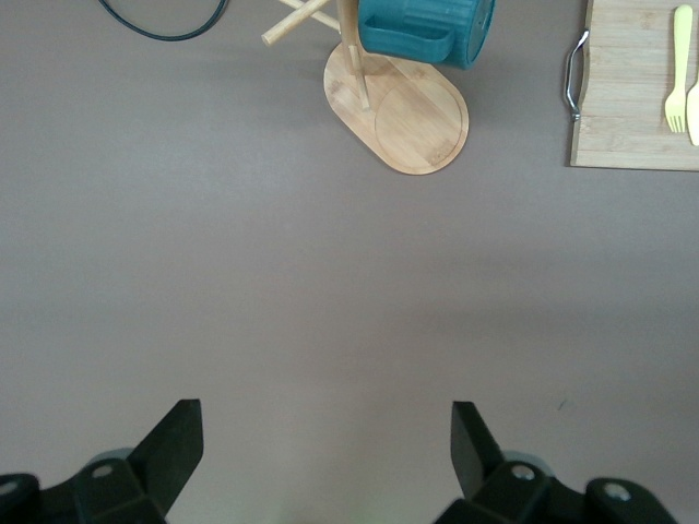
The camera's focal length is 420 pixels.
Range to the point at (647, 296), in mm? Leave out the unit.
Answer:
621
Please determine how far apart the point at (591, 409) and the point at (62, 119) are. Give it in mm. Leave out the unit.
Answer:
891
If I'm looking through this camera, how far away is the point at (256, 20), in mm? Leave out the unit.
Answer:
573
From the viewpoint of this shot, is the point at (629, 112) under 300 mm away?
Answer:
No
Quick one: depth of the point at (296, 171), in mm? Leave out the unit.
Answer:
602
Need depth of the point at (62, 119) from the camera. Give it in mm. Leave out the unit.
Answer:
594
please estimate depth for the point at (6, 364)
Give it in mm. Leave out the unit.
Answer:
648
